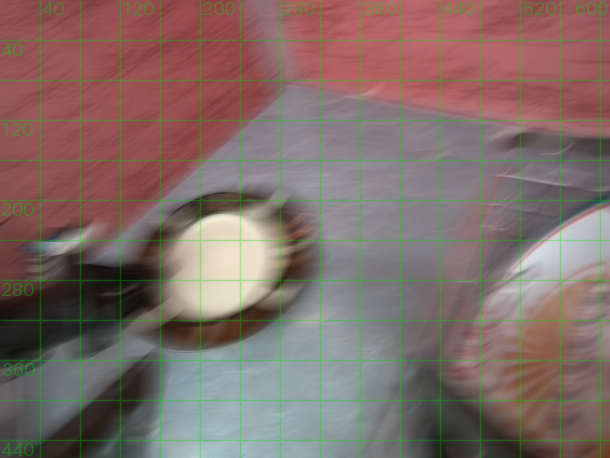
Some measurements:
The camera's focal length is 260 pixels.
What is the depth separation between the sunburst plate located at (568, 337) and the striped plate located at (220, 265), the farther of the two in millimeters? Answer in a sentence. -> Measured from the camera, the striped plate located at (220, 265) sits behind the sunburst plate located at (568, 337) by 169mm.
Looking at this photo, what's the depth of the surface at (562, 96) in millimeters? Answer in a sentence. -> The surface at (562, 96) has a depth from the camera of 341mm.
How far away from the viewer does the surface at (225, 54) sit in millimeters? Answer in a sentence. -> The surface at (225, 54) lies at roughly 518mm from the camera.
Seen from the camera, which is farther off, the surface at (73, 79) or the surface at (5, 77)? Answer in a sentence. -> Of the two, the surface at (73, 79) and the surface at (5, 77), the farther is the surface at (73, 79).
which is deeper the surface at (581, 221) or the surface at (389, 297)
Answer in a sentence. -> From the camera's viewpoint, the farther of the surface at (581, 221) and the surface at (389, 297) is the surface at (389, 297).
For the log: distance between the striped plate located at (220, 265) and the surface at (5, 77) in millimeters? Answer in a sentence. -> The striped plate located at (220, 265) and the surface at (5, 77) are 395mm apart.
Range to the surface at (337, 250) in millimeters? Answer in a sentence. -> The range from the camera to the surface at (337, 250) is 324mm.
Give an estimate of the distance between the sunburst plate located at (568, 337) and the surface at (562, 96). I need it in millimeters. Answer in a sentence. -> The real-world distance between the sunburst plate located at (568, 337) and the surface at (562, 96) is approximately 317mm.
